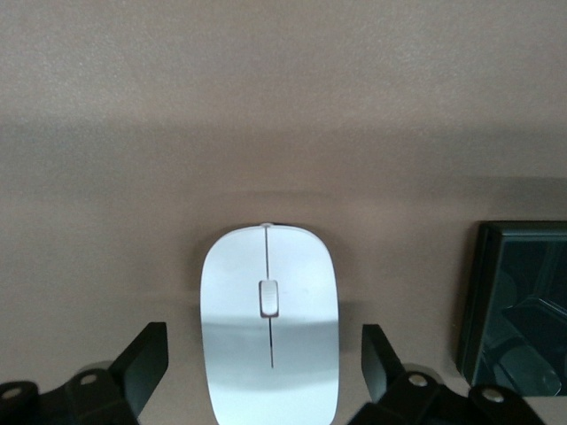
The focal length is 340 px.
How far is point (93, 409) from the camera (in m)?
0.09
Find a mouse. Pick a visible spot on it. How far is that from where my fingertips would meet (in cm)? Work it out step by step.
Where the fingertips would meet: at (264, 346), depth ~ 16.4 cm
Mouse: at (270, 300), depth ~ 13.7 cm
Ahead = object depth - fingertip depth = 13.7 - 16.4 = -2.7 cm
Right of the fingertips ~ 0.4 cm
Down from the fingertips ~ -2.9 cm
Straight-line distance = sqrt(ahead**2 + right**2 + down**2) = sqrt((-2.7)**2 + 0.4**2 + (-2.9)**2) = 4.0 cm
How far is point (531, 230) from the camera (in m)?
0.14
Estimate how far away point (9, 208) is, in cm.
14.1
